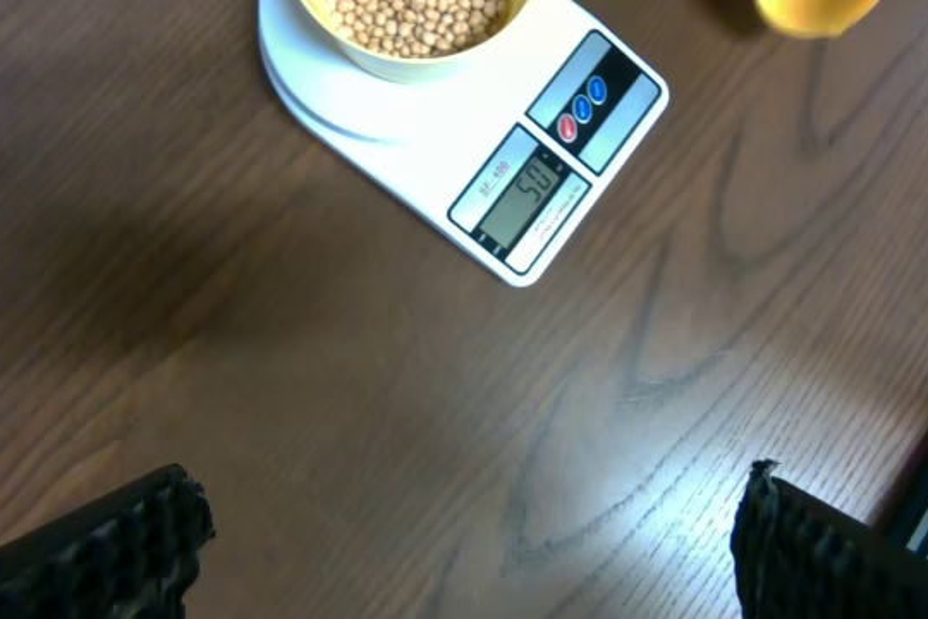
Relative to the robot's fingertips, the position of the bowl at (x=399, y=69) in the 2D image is higher.
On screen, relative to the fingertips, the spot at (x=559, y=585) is lower.
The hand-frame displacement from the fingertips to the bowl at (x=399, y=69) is 3.6 centimetres to the left, 5.8 centimetres up and 21.4 centimetres forward.
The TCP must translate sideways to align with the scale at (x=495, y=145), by 1.1 centimetres to the right.
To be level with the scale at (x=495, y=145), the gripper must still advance 24.5 centimetres.
